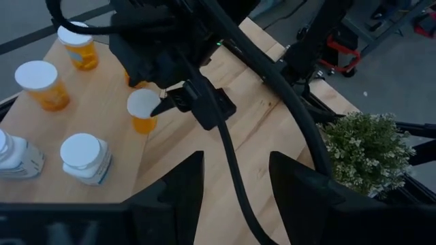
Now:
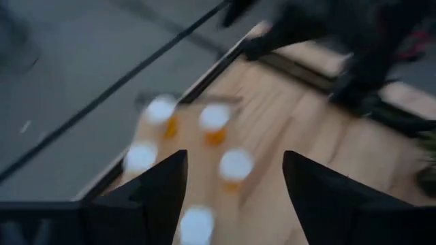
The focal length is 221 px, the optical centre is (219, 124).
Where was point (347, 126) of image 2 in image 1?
[273, 107]
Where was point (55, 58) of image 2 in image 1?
out of view
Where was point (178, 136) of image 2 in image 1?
[96, 72]
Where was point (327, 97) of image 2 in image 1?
[261, 79]
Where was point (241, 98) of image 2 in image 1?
hidden
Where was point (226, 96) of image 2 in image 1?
hidden
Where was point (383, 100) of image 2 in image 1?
[308, 92]
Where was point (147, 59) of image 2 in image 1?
[98, 9]
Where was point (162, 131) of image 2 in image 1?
[76, 61]
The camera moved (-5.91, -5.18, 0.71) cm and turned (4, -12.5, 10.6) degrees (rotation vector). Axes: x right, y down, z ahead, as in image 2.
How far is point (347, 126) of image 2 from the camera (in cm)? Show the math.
Match in image 1: (273, 107)
Lens distortion: small
With the camera's turn undone = (273, 107) rotated by (-4, 12.5, -10.6) degrees = (324, 107)
Parallax in x = 324 - 347 = -23 px
Pixels from centre = 324 - 219 = 105 px
Depth = (focal length * move right - pixels from centre * move ahead) / parallax = (221 * (-5.91) - 105 * 0.71) / (-23) = (-1306.11 - 74.55) / (-23) = -1380.66 / (-23) = 60.0 cm
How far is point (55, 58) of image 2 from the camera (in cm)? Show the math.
Match in image 1: out of view, so can't triangulate
Depth: about 193.6 cm
